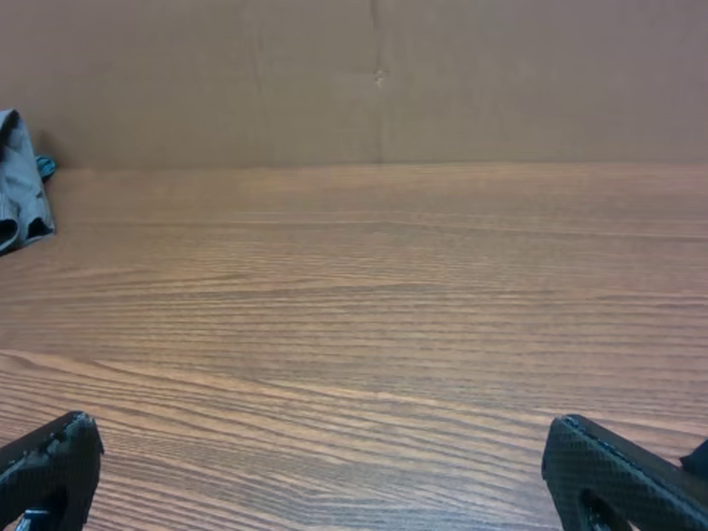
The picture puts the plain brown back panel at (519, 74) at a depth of 21.0 inches.
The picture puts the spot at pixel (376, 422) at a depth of 11.7 inches.
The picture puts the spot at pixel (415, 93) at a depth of 22.3 inches.
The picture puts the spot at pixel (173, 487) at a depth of 10.6 inches.
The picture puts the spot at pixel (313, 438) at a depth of 11.4 inches.
